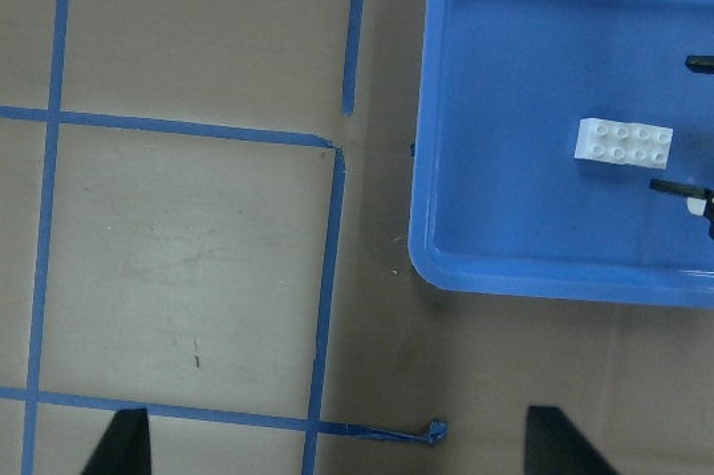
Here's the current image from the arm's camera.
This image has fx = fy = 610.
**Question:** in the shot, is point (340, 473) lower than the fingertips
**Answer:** Yes.

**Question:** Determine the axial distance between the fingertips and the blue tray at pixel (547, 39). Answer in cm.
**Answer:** Close to 34.7 cm.

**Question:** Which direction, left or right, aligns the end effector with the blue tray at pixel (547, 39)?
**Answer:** I'm going with right.

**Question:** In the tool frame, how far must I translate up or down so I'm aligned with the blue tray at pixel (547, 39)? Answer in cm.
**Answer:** It's 14.5 cm up in the gripper's frame.

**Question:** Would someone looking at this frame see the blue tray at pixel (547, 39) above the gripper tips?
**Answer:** Yes.

